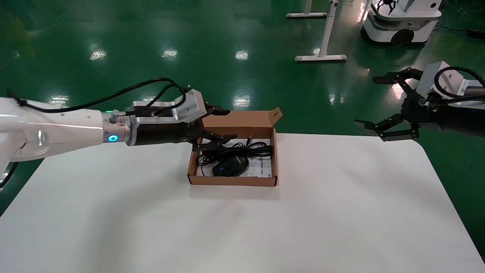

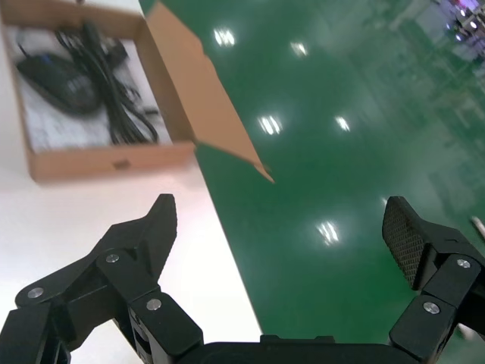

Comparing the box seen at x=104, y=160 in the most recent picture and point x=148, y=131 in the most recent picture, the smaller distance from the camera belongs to the box seen at x=104, y=160 in the most recent picture.
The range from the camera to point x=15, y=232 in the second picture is 340 mm.
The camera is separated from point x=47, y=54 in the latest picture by 417 mm.
